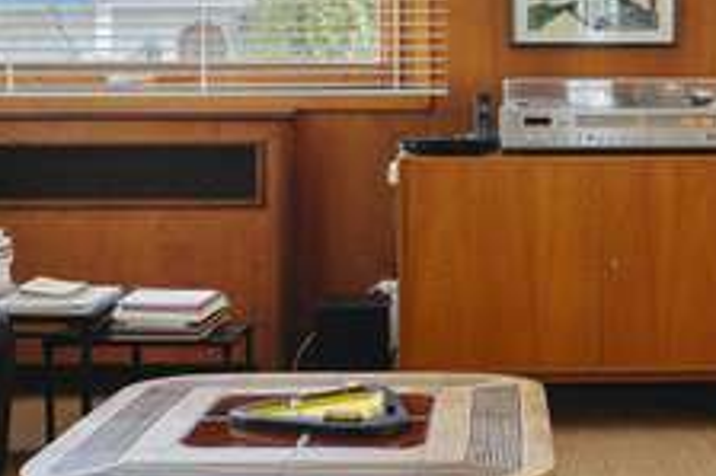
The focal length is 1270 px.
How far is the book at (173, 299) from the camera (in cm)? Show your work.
Edges: (121, 298), (227, 300)
Actual size: about 27.9 cm
Size in the image = sqrt((227 - 121)^2 + (300 - 298)^2) = 106 px
Distance from the camera = focal length * actual size / size in the image = 1270 * 27.9 / 106 = 334.3 cm
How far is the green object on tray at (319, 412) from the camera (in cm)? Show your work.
Edges: (228, 411), (409, 412)
Actual size: about 33.6 cm
Size in the image = sqrt((409 - 228)^2 + (412 - 411)^2) = 181 px
Distance from the camera = focal length * actual size / size in the image = 1270 * 33.6 / 181 = 235.8 cm
